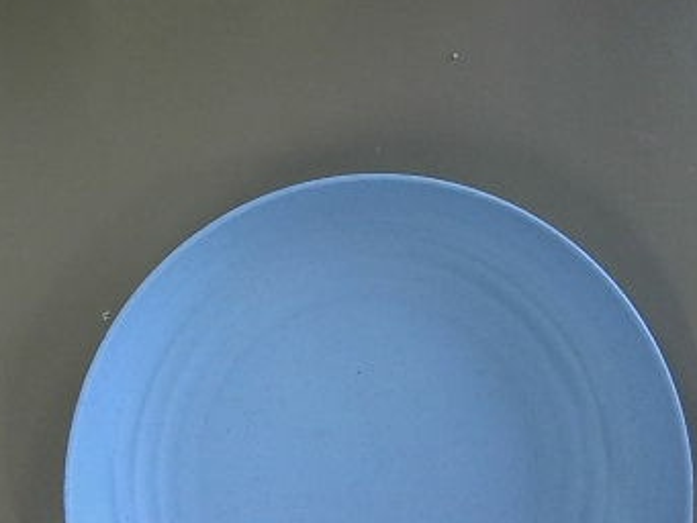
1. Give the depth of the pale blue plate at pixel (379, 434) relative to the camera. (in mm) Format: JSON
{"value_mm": 373}
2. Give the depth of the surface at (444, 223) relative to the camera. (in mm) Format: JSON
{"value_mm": 363}
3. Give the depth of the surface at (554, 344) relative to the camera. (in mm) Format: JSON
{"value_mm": 371}
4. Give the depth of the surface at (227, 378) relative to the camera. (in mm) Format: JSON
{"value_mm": 365}
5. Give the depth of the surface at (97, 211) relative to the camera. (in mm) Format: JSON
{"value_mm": 366}
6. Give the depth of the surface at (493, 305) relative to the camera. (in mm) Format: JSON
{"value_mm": 372}
